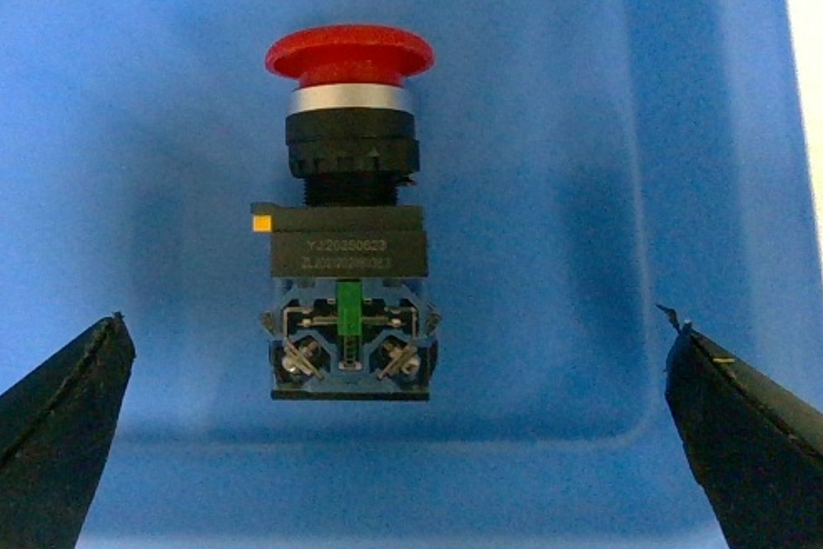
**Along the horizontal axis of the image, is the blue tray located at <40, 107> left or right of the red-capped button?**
left

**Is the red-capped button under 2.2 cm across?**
Yes.

